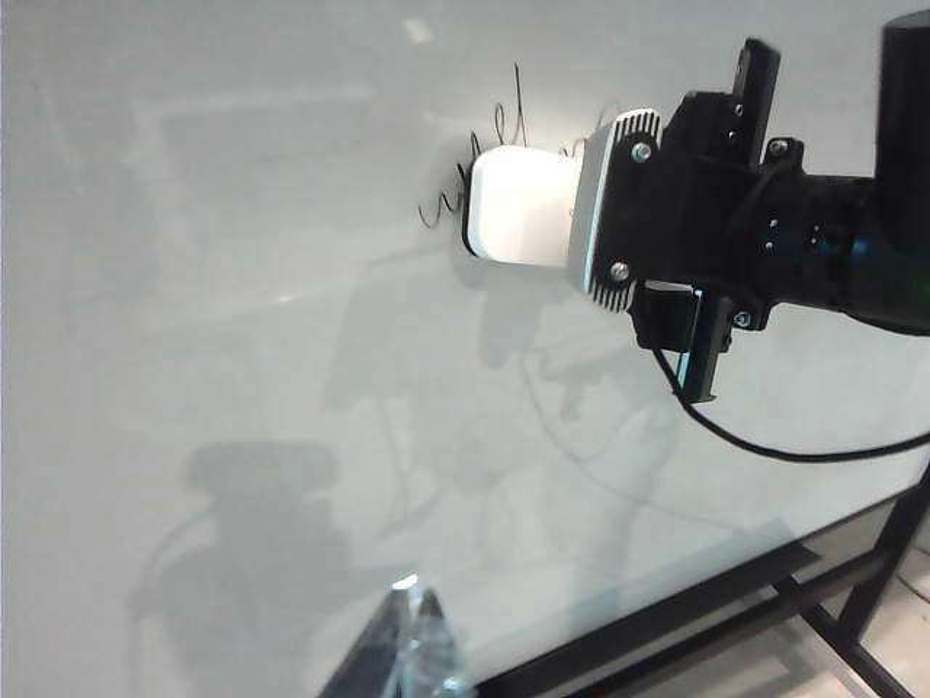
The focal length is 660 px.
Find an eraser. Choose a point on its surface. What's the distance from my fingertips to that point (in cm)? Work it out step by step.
Where the fingertips would meet: pixel (412, 615), depth ≈ 9.5 cm
Eraser: pixel (522, 205), depth ≈ 38.1 cm
Forward = object depth − fingertip depth = 38.1 − 9.5 = 28.6 cm
Right of the fingertips ≈ 3.5 cm
Down from the fingertips ≈ -12.2 cm
Total distance = √(forward² + right² + down²) = √(28.6² + 3.5² + (-12.2)²) = 31.3 cm
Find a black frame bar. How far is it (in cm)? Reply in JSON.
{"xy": [698, 610], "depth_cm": 69.6}
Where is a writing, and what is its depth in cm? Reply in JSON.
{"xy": [474, 143], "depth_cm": 36.1}
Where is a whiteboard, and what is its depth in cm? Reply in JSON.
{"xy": [220, 291], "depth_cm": 34.1}
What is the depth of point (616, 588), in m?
0.638
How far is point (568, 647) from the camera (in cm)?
64.5
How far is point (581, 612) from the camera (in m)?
0.631
